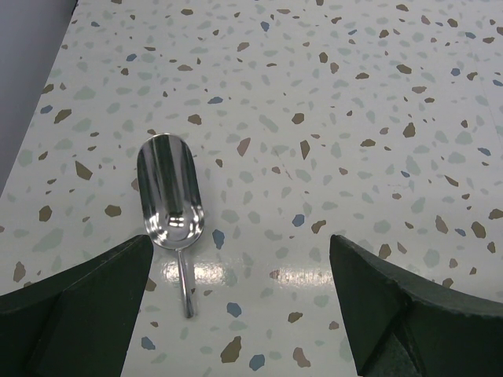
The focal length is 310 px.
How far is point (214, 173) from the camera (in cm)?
35.8
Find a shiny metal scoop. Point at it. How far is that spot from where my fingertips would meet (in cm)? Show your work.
Where the fingertips would meet: at (239, 241), depth ≈ 14.8 cm
Shiny metal scoop: at (169, 197), depth ≈ 29.4 cm
Ahead = object depth - fingertip depth = 29.4 - 14.8 = 14.6 cm
Right of the fingertips ≈ -7.5 cm
Down from the fingertips ≈ -1.8 cm
Total distance = √(ahead² + right² + down²) = √(14.6² + (-7.5)² + (-1.8)²) = 16.5 cm
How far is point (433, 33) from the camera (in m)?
0.45
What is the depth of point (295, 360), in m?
0.28
